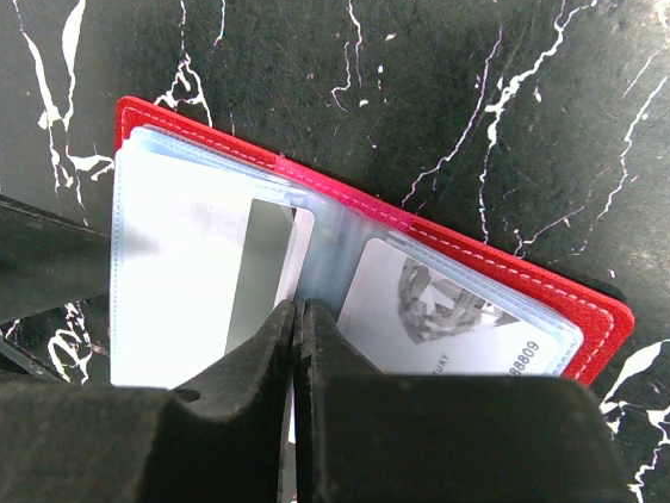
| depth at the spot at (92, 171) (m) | 0.169 |
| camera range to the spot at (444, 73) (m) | 0.111 |
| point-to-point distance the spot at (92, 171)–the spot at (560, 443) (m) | 0.177 |
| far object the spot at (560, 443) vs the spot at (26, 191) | spot at (26, 191) |
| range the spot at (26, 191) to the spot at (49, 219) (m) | 0.070 |
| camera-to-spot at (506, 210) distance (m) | 0.118 |
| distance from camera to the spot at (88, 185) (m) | 0.173 |
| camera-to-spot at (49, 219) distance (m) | 0.136 |
